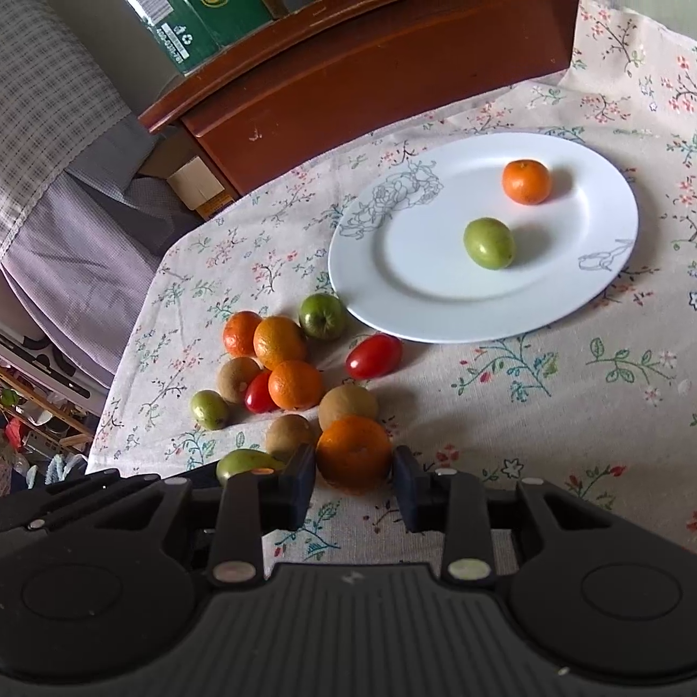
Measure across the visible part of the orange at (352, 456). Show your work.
Real size ≈ 2.7 cm
Edges: (344, 488), (364, 417)
Apparent size = √((364 − 344)² + (488 − 417)²) = 74 px
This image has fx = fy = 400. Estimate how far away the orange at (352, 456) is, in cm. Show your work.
Depth = focal length × real size / apparent size = 400 × 2.7 / 74 = 14.6 cm
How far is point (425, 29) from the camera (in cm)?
26.8
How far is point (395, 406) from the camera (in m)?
0.200
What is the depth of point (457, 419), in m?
0.181
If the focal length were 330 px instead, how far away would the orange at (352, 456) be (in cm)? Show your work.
Depth = focal length × real size / apparent size = 330 × 2.7 / 74 = 12.0 cm
